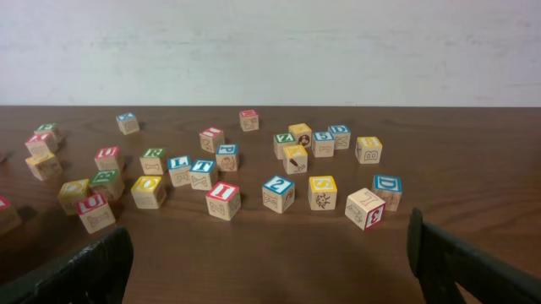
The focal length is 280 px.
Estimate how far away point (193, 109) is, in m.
0.620
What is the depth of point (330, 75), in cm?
57.4
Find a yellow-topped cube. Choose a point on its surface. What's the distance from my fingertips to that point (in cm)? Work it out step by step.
Where the fingertips would meet: at (267, 251), depth ≈ 9.5 cm
Yellow-topped cube: at (149, 188), depth ≈ 33.6 cm
Ahead = object depth - fingertip depth = 33.6 - 9.5 = 24.1 cm
Right of the fingertips ≈ -14.6 cm
Down from the fingertips ≈ 1.2 cm
Distance = √(ahead² + right² + down²) = √(24.1² + (-14.6)² + 1.2²) = 28.2 cm
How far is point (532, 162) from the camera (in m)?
0.404
